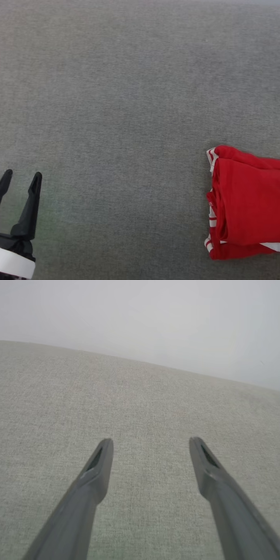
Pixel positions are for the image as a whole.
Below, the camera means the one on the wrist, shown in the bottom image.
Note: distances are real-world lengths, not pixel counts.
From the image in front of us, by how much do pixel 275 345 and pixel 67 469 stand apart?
692 mm

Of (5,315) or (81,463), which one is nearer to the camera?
(81,463)

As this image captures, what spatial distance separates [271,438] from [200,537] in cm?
19.3

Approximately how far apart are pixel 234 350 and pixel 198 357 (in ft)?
0.38

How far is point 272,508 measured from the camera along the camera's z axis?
19.5cm

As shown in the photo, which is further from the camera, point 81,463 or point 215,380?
point 215,380

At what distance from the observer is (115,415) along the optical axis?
0.26 meters

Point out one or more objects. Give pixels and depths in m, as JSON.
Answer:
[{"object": "pale wall", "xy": [138, 319], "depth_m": 0.517}]

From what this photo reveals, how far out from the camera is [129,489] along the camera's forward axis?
0.19 meters

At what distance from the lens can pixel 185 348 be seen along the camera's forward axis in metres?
0.57

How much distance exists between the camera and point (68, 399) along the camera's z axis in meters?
0.27

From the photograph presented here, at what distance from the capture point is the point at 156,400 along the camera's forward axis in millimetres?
295

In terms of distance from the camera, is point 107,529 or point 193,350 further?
point 193,350

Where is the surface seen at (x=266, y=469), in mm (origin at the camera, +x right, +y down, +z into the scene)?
(157, 62, 230)

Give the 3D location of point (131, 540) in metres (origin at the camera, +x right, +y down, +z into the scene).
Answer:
(-0.007, 0.097, 0.159)

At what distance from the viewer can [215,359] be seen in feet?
1.96

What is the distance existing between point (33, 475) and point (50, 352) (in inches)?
10.91

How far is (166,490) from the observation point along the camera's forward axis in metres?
0.19
